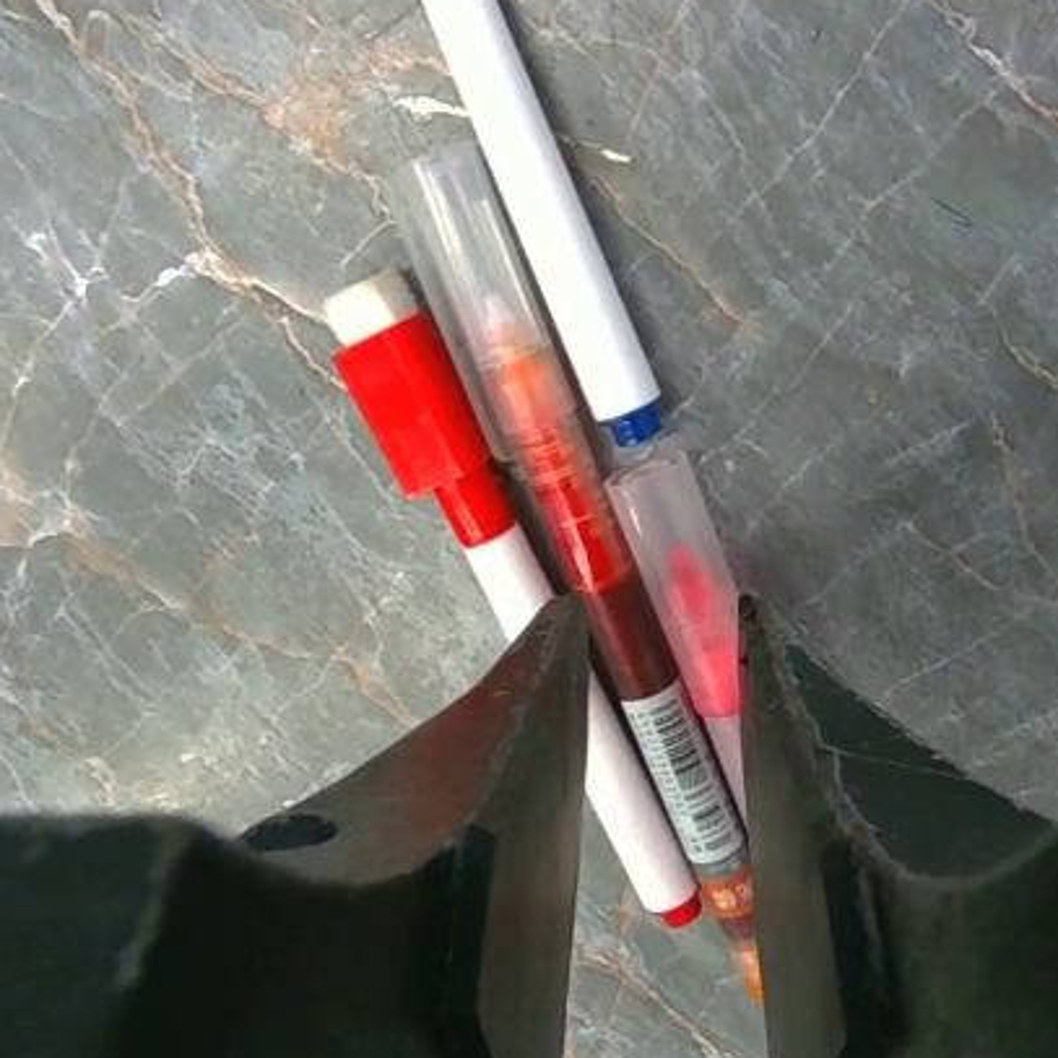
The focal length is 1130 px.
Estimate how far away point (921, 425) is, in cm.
16.2
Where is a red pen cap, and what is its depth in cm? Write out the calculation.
Position in the image: (393, 360)
Edge pixels: (359, 285), (476, 543)
Span in pixels = sqrt((476 - 359)^2 + (543 - 285)^2) = 283 px
Actual span ≈ 4.0 cm
Depth = focal length * actual span / span in pixels = 1130 * 4.0 / 283 = 16.0 cm
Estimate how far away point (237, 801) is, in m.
0.192
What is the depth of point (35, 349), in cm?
17.3
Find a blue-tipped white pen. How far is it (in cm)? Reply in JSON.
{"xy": [508, 118], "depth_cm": 14.9}
